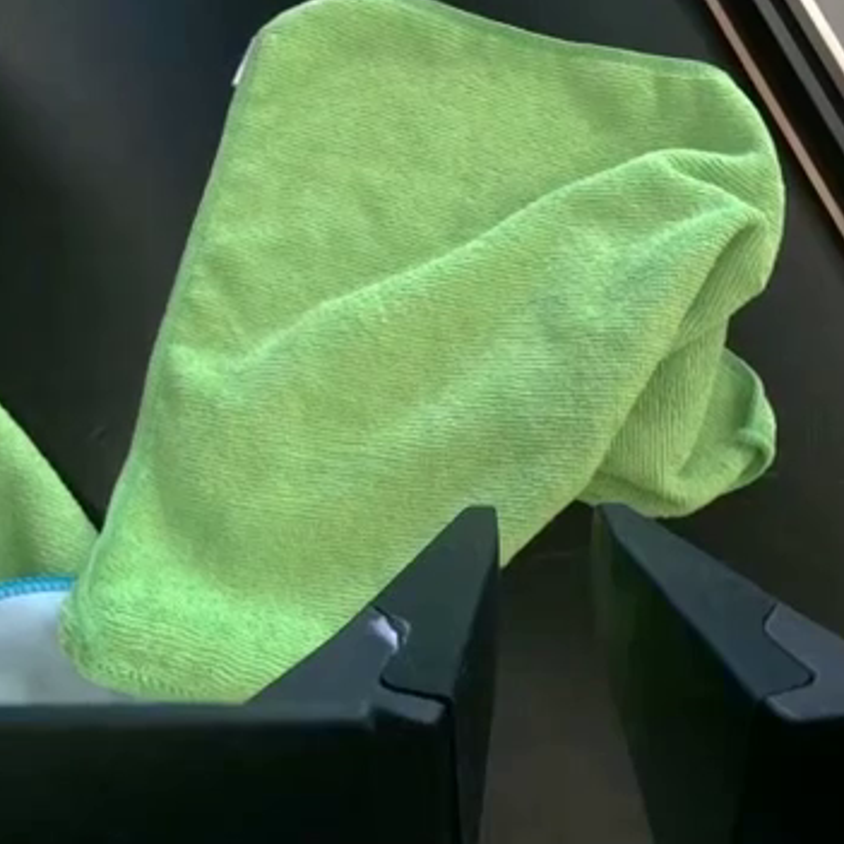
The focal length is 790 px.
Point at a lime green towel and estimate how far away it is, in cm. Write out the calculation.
Position in the image: (479, 251)
Edges: (170, 298), (740, 483)
Span in the image = √((740 − 170)² + (483 − 298)²) = 599 px
Real span ≈ 22.1 cm
Depth = focal length × real span ÷ span in the image = 790 × 22.1 ÷ 599 = 29.1 cm
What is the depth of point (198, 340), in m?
0.286
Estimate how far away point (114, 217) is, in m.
0.298
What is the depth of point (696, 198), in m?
0.283
